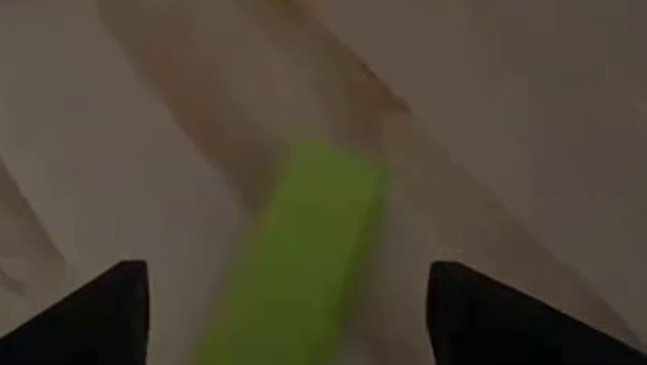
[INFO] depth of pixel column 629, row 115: 18.1 cm
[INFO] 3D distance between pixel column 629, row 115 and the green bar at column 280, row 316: 10.8 cm
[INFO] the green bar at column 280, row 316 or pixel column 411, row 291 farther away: pixel column 411, row 291
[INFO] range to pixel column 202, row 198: 15.8 cm
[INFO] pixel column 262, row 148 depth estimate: 16.6 cm
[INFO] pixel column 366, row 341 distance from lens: 14.6 cm
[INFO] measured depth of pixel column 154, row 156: 16.2 cm
